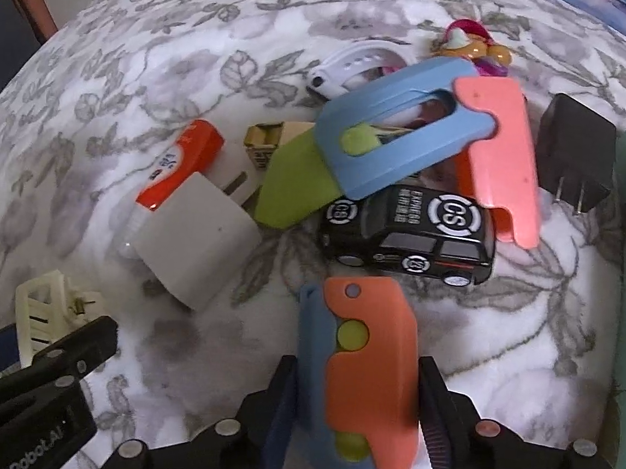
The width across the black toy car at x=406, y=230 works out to 3.3 cm.
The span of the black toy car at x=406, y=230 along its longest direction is 6.8 cm.
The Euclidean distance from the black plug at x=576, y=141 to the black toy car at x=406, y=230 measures 10.5 cm.
